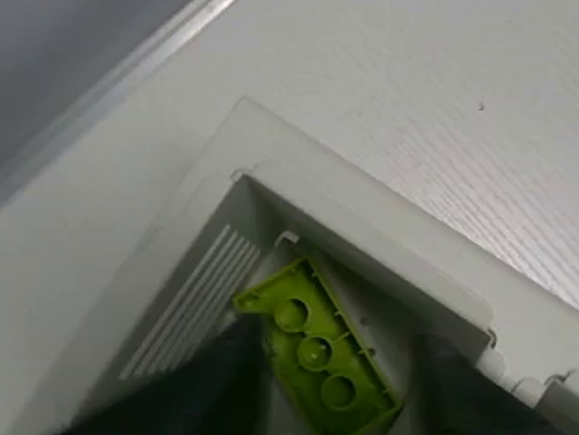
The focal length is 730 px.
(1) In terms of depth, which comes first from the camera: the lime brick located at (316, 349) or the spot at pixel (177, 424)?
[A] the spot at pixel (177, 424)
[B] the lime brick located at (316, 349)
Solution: A
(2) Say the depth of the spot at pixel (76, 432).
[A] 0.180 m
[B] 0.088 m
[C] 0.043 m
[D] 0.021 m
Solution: B
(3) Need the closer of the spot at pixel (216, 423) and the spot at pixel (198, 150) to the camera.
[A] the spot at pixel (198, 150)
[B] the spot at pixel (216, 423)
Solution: B
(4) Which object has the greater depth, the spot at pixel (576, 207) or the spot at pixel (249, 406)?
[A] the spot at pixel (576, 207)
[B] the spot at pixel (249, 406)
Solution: A
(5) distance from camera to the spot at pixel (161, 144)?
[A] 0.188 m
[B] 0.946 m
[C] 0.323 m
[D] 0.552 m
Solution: C
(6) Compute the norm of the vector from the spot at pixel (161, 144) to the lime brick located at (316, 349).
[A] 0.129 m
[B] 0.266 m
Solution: A
